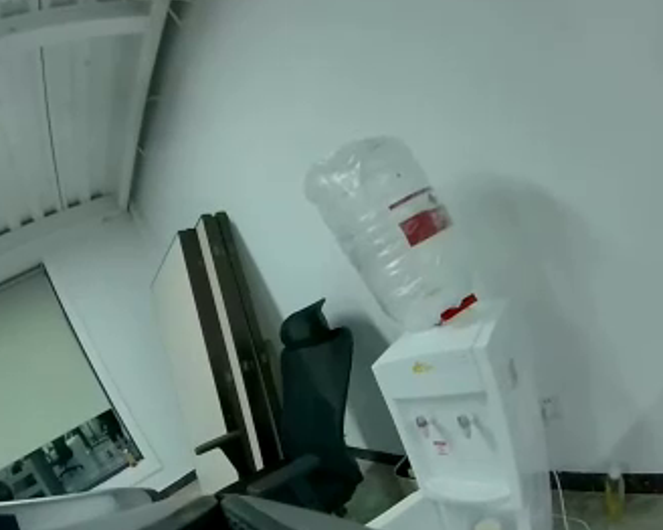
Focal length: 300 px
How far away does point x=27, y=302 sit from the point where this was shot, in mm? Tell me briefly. The distance between the lens and point x=27, y=302 is 1747 mm.
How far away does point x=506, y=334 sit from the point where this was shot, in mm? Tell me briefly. The distance between the lens and point x=506, y=334 is 686 mm.
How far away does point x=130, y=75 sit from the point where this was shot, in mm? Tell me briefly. The distance between the lens and point x=130, y=75 is 1583 mm.
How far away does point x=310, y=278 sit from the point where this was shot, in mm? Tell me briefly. The distance between the lens and point x=310, y=278 is 1472 mm.
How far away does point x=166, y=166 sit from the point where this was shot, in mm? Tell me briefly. The distance between the lens and point x=166, y=166 is 1987 mm.
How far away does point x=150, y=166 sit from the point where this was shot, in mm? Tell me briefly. The distance between the lens and point x=150, y=166 is 2123 mm.
